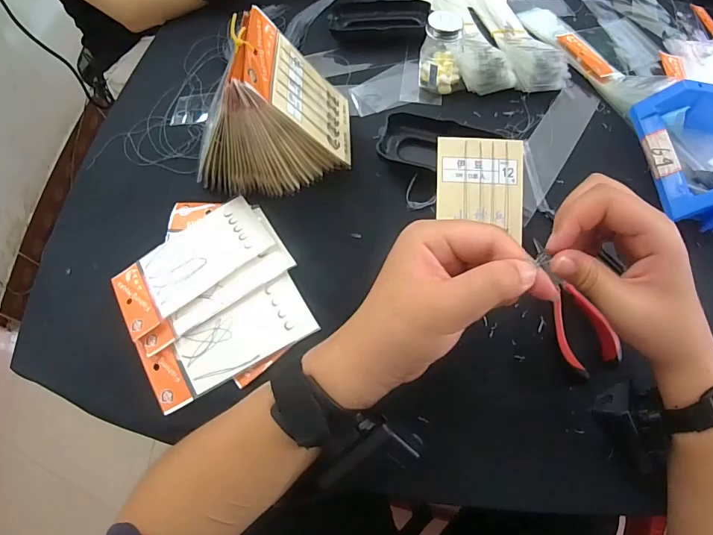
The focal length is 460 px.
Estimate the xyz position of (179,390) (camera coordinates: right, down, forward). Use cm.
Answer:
(-13.7, 9.5, 32.7)

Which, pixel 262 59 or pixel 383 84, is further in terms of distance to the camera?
pixel 383 84

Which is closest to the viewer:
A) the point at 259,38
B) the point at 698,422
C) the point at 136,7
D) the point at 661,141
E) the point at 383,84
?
the point at 698,422

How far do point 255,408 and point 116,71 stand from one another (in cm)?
71.4

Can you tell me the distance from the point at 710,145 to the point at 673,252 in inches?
9.15

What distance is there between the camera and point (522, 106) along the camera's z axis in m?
0.404

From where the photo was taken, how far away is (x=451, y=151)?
0.352 metres

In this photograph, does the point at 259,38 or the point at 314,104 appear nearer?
the point at 259,38

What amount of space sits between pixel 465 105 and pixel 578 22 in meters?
0.217

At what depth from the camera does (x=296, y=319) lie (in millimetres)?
347

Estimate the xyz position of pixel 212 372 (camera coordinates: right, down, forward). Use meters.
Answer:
(-0.110, 0.080, 0.331)

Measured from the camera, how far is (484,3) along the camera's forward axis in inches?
17.75

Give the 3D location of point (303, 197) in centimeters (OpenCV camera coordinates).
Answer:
(-4.6, -6.0, 38.8)

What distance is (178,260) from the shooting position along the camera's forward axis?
14.19 inches

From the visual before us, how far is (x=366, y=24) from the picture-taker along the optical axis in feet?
1.474

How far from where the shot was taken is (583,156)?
0.384 meters

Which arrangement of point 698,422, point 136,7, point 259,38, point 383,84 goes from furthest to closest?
1. point 136,7
2. point 383,84
3. point 259,38
4. point 698,422

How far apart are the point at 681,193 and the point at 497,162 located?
0.548 ft

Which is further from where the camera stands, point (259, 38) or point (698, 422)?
point (259, 38)

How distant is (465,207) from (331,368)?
177 mm

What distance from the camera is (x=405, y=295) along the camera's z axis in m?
0.234

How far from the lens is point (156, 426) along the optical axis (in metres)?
0.321

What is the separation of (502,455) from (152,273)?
0.312 metres
